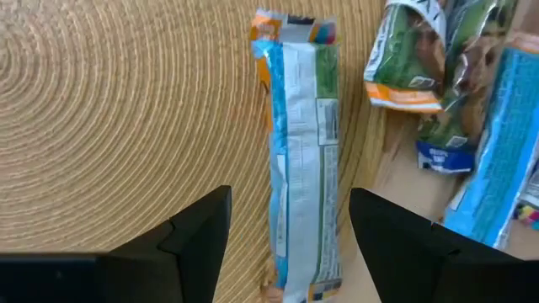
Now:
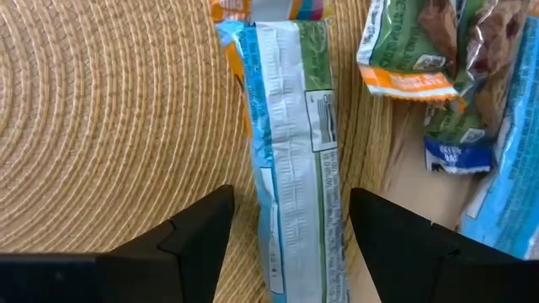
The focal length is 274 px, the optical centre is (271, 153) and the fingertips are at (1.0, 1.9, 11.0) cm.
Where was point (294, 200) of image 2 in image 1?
[301, 182]
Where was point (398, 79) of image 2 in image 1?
[395, 94]
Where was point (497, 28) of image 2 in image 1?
[478, 57]
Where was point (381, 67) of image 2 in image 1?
[382, 84]
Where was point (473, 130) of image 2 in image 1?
[457, 137]
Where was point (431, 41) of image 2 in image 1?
[423, 66]
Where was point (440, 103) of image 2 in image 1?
[428, 115]
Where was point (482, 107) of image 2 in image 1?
[464, 118]
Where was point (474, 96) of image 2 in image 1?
[458, 108]
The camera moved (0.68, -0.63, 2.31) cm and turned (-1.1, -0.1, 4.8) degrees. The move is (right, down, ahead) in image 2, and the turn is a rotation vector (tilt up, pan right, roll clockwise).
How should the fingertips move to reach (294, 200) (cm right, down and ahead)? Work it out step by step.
In image 1: (301, 182)
Lens distortion: small
Corrected for the turn = (301, 182) rotated by (1.1, 0.1, -4.8) degrees = (304, 174)
Parallax in y = 174 - 200 = -26 px
Pixels from centre = 174 - 153 = 21 px
Depth = (focal length * move down - pixels from centre * move ahead) / parallax = (274 * (-0.63) - 21 * 2.31) / (-26) = (-172.62 - 48.51) / (-26) = -221.13 / (-26) = 8.5 cm
Right of the camera = (x - centre x) * depth / focal length = (294 - 271) * 8.5 / 274 = 0.7 cm
Down from the camera = (y - centre y) * depth / focal length = (200 - 153) * 8.5 / 274 = 1.5 cm
Offset = (right, down, depth) - fingertips = (0.7, 1.5, 8.5) - (1.0, 1.9, 11.0) = (-0.3, -0.4, -2.5) cm
Between the fingers? maybe
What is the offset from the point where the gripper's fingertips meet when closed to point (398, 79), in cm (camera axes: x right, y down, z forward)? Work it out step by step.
In image 1: (395, 94)
Lens distortion: small
Corrected for the turn = (395, 94) rotated by (1.1, 0.1, -4.8) degrees = (391, 78)
Parallax in x = 391 - 398 = -7 px, too small to triangulate
Estimated depth ~ 9.9 cm
Right of the camera = (x - centre x) * depth / focal length = (398 - 271) * 9.9 / 274 = 4.6 cm
Down from the camera = (y - centre y) * depth / focal length = (79 - 153) * 9.9 / 274 = -2.7 cm
Offset = (right, down, depth) - fingertips = (4.6, -2.7, 9.9) - (1.0, 1.9, 11.0) = (3.6, -4.6, -1.1) cm
Between the fingers? no
